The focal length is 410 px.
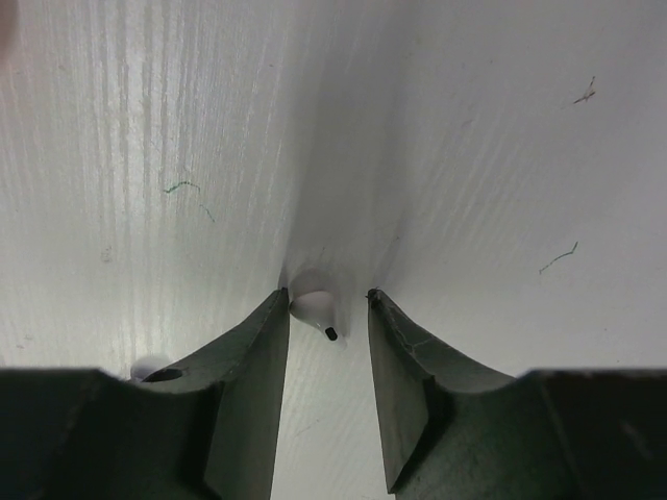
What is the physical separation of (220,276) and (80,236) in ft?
0.152

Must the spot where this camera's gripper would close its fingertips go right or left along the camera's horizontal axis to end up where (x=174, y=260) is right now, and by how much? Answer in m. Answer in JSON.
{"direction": "left", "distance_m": 0.053}

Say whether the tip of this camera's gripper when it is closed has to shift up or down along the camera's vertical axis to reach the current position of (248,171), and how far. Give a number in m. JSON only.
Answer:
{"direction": "up", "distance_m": 0.041}

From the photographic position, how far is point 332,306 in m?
0.155

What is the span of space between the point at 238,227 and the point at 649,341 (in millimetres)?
188

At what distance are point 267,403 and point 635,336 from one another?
17.5 centimetres

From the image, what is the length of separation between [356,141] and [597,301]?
12.4cm

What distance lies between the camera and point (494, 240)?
14.6 centimetres

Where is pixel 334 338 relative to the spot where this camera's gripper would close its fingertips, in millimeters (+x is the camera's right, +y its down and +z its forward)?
(2, 18, 12)

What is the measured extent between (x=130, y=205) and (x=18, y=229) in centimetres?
3.8

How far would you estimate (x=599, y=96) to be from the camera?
0.395 feet

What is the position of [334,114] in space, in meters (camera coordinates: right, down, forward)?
(0.000, -0.040, 0.117)

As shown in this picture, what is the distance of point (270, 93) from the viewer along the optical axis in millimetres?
113

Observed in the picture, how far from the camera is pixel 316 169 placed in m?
0.126

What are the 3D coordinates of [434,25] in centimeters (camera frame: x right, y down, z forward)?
(2.7, -6.0, 10.7)

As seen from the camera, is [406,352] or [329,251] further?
[329,251]

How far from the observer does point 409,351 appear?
8.8 centimetres

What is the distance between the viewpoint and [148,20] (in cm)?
10.1

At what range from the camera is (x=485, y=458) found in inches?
1.79

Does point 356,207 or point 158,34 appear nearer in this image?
point 158,34

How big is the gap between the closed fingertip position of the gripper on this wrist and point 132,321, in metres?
0.074

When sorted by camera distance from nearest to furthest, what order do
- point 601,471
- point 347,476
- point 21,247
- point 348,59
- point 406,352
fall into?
point 601,471
point 406,352
point 348,59
point 21,247
point 347,476

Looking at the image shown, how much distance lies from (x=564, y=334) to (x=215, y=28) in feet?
0.579

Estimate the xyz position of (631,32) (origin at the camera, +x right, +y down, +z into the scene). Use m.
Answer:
(0.082, -0.060, 0.112)

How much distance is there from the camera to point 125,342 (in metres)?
0.158

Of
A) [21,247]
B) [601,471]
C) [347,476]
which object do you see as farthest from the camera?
[347,476]

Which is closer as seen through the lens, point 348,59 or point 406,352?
point 406,352
